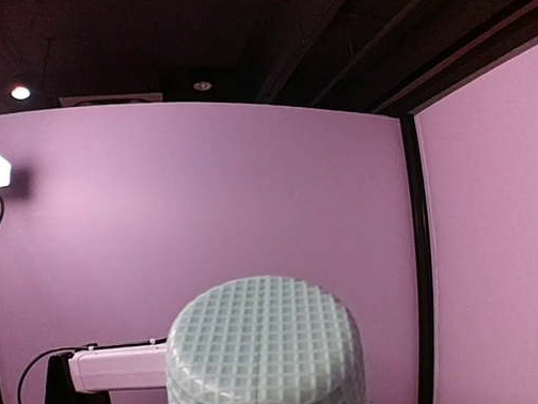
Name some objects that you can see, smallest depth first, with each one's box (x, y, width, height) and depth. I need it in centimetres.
round ceiling light: [11, 84, 20, 16]; 233.3 cm
round ceiling light: [193, 80, 19, 12]; 318.1 cm

